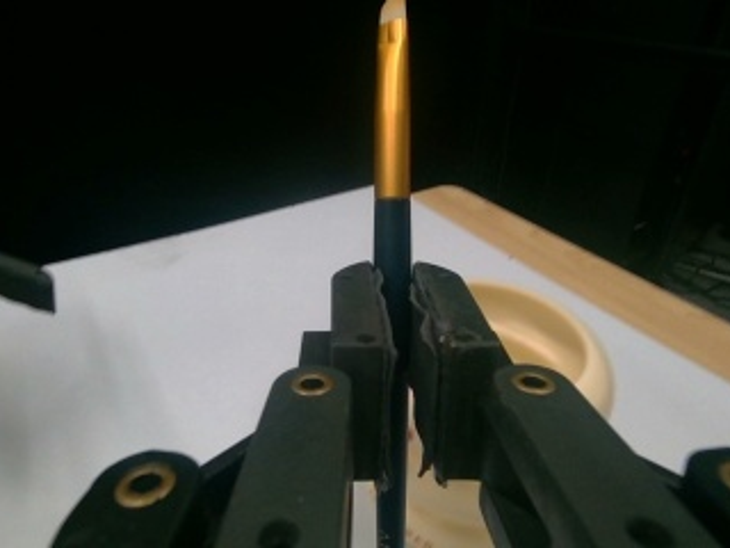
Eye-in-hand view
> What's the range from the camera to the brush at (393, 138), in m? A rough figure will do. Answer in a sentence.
The estimated depth of the brush at (393, 138) from the camera is 0.09 m.
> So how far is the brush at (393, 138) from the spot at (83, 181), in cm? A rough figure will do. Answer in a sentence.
The brush at (393, 138) and the spot at (83, 181) are 106 cm apart.
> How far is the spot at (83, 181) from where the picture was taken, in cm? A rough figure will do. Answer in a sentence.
The camera sees the spot at (83, 181) at a depth of 97 cm.
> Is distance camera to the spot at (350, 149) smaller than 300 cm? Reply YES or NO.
YES.
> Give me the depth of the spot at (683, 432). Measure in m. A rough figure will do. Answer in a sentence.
In camera coordinates, the spot at (683, 432) has a depth of 0.29 m.
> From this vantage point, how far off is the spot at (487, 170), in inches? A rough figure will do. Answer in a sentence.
In this image, the depth of the spot at (487, 170) is roughly 57 in.
